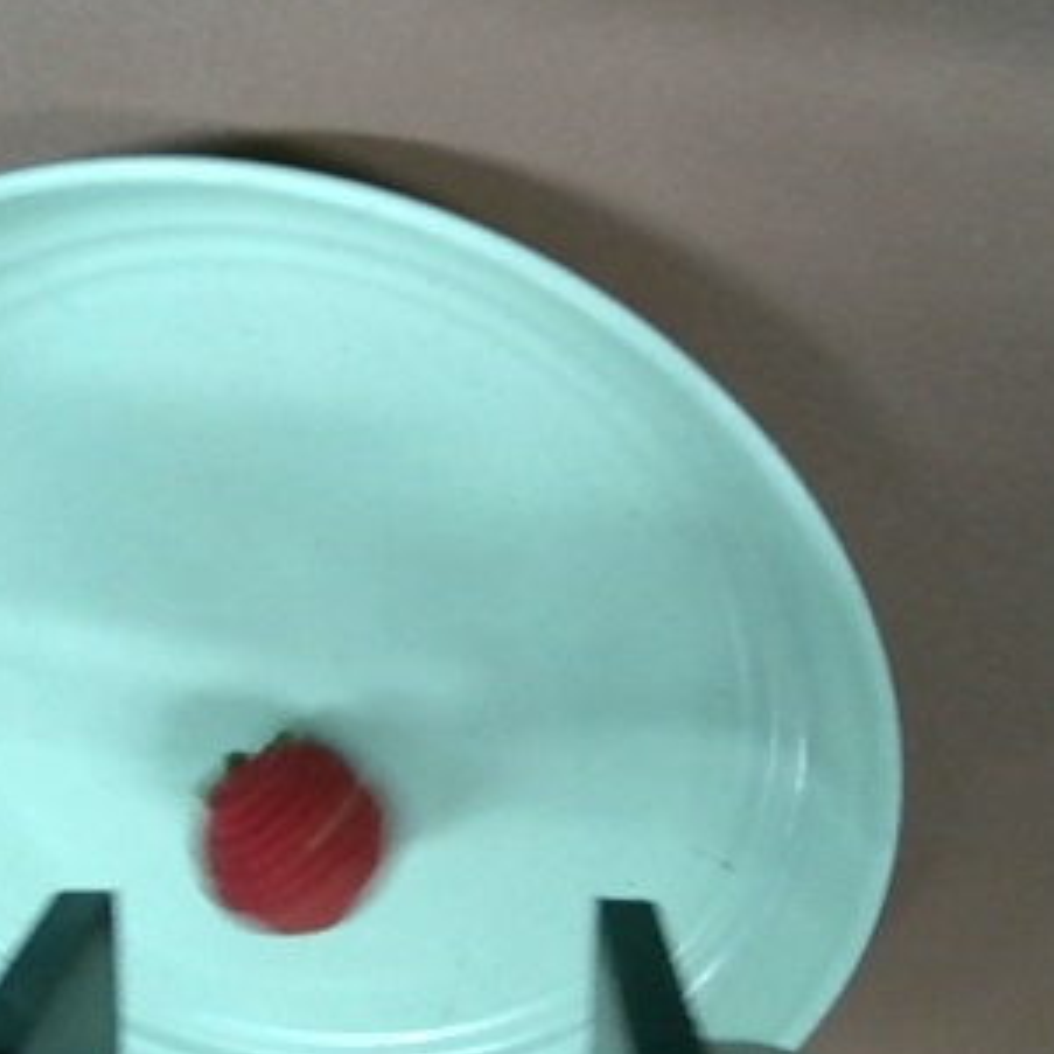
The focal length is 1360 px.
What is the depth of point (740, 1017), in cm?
22.5
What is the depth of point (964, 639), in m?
0.211
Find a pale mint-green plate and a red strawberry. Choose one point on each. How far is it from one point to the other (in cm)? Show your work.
Pale mint-green plate: at (103, 470), depth: about 21.3 cm
Red strawberry: at (299, 821), depth: about 22.4 cm
Difference across the image: about 6.5 cm
Depth difference = 22.4 - 21.3 = 1.1 cm
Distance = sqrt(difference across the image^2 + depth difference^2) = sqrt(6.5^2 + 1.1^2) = 6.6 cm
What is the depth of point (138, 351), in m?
0.202
